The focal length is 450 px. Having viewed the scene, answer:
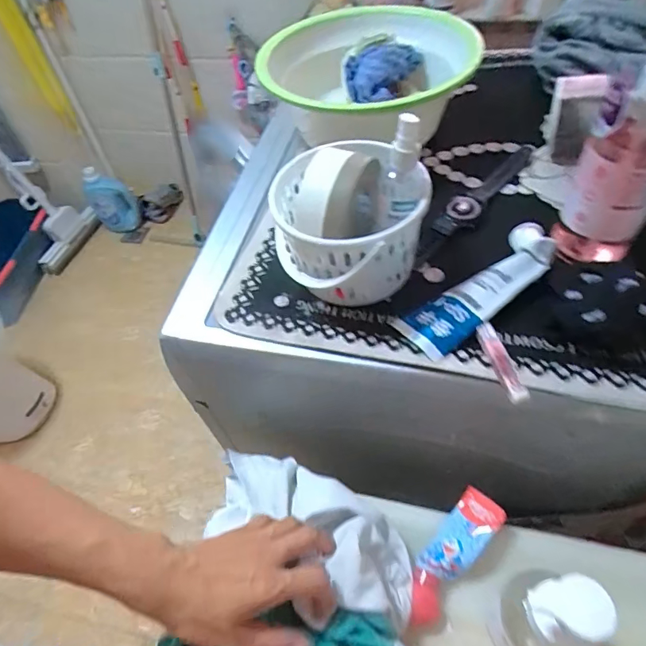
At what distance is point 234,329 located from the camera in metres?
0.426

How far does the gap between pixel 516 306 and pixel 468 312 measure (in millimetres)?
50

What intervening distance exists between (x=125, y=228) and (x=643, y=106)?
208.0 cm

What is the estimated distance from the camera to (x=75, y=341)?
1.679 m

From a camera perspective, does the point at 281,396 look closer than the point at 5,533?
No

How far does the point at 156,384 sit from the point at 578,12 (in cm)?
146.5

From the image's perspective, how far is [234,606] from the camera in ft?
1.077

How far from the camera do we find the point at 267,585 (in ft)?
1.112

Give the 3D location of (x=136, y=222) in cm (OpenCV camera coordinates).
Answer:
(-83.9, -44.9, 203.9)

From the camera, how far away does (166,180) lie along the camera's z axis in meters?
2.360

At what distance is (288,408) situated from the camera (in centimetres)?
48.9

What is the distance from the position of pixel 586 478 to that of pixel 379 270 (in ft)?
1.054

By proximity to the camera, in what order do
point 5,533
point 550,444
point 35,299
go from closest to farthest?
point 5,533
point 550,444
point 35,299

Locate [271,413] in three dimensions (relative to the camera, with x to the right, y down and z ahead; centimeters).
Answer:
(-5.7, 10.1, 50.3)

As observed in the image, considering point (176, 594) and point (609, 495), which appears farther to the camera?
point (609, 495)

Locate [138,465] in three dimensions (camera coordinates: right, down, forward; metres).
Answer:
(-0.555, 0.429, 1.366)

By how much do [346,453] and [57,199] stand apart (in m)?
2.005

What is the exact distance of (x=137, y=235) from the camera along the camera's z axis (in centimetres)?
206.2

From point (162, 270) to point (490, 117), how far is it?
156.1 cm

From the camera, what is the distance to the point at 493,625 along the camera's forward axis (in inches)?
15.77

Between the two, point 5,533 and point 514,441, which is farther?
point 514,441

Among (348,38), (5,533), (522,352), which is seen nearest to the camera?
(5,533)

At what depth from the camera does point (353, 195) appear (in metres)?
0.365
